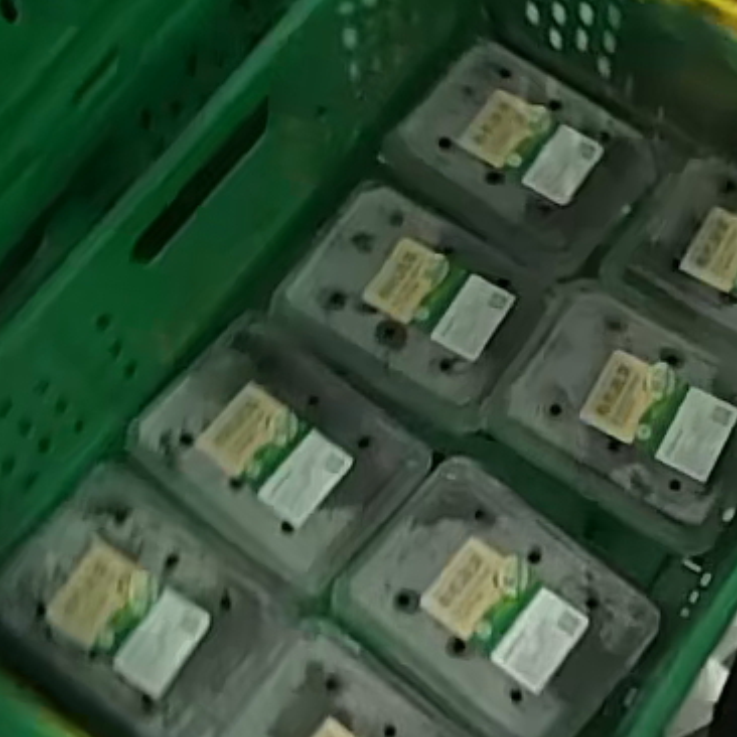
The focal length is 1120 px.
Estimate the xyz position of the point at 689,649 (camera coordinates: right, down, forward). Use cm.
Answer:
(15.0, 13.1, 50.8)

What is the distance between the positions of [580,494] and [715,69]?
313 millimetres

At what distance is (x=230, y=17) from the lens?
2.416 ft

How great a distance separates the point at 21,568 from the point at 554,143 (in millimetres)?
454

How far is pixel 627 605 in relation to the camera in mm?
672

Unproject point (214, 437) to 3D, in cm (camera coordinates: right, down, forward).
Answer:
(-9.9, 4.5, 72.4)

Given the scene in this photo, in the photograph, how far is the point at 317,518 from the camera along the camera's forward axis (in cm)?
70.6

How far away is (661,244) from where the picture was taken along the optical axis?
2.466 feet

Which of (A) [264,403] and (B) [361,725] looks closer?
(B) [361,725]

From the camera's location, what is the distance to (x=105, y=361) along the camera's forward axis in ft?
2.27

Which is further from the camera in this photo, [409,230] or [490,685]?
[409,230]

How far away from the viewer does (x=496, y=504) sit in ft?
2.32

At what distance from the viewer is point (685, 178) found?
77.5 cm

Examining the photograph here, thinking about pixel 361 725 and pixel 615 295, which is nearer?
pixel 361 725

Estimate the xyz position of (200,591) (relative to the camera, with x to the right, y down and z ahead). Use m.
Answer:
(-0.103, 0.137, 0.689)

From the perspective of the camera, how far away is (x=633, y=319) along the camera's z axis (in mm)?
735

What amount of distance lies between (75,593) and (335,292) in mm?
256

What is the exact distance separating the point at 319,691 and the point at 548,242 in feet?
1.10

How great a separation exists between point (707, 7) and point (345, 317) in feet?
1.00

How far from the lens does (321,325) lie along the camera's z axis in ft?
2.48

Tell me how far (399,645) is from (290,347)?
220 millimetres
